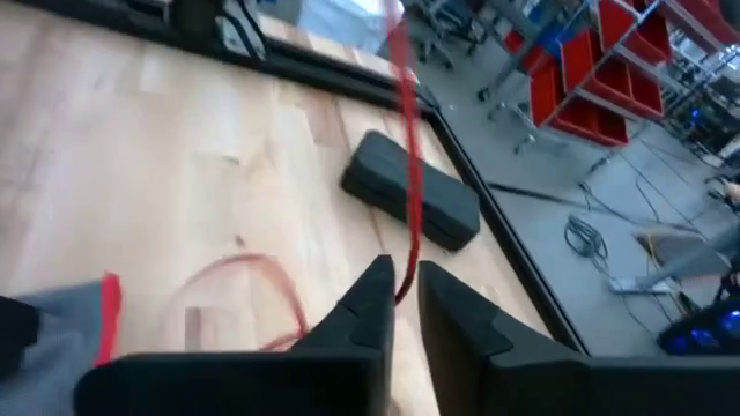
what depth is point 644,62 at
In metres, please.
Around 2.581 m

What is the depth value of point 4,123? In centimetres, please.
Around 27.1 cm

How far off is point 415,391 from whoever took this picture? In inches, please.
Around 11.1 in

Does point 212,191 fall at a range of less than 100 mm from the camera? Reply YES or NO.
NO

